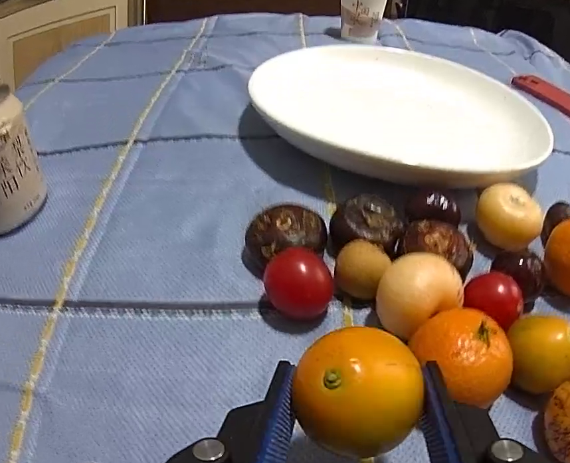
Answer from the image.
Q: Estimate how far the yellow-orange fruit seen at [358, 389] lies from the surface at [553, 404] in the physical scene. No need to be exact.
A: 10 cm
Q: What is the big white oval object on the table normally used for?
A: It is a dish normally used for holding or serving food.
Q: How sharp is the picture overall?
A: Somewhat soft and slightly grainy
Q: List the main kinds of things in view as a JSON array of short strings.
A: ["white oval dish", "orange round fruits", "red round fruits", "dark brown round items", "pale yellowish round items", "pale can with dark lettering", "white cup-like container", "red object at the right edge", "blue tablecloth", "black gripper"]
